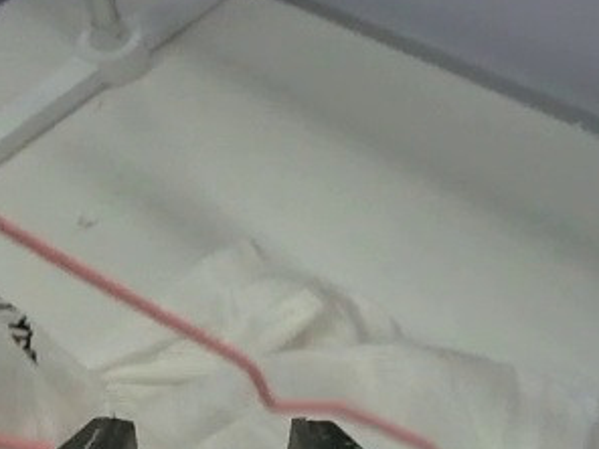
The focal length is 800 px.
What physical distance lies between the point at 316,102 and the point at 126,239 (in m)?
0.193

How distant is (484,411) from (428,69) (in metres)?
0.326

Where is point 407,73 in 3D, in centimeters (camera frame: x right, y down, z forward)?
(8.4, -11.8, 66.7)

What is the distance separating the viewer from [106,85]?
673 mm

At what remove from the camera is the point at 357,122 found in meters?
0.631

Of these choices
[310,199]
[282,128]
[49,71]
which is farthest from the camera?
[49,71]

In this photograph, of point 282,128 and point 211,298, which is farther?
point 282,128

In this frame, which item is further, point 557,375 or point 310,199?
point 310,199

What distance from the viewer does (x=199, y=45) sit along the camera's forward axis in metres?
0.708

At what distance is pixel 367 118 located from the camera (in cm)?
63.4

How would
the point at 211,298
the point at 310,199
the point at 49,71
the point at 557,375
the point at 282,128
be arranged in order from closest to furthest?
1. the point at 557,375
2. the point at 211,298
3. the point at 310,199
4. the point at 282,128
5. the point at 49,71

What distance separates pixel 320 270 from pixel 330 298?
39mm

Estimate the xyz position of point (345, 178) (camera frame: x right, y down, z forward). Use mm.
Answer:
(31, -32, 590)

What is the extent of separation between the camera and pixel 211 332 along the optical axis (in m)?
0.502

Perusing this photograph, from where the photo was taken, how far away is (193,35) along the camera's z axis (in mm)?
717

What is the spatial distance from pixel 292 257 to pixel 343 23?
0.281 meters

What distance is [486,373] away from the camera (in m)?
0.445

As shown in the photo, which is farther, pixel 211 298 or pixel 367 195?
pixel 367 195

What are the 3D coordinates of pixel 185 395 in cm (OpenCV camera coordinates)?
(-6.8, 10.2, 46.7)

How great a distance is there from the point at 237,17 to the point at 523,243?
0.339 m

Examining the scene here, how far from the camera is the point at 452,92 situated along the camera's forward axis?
0.649 metres

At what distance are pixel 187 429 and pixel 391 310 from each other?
0.150m

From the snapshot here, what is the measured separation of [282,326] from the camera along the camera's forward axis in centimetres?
48.0
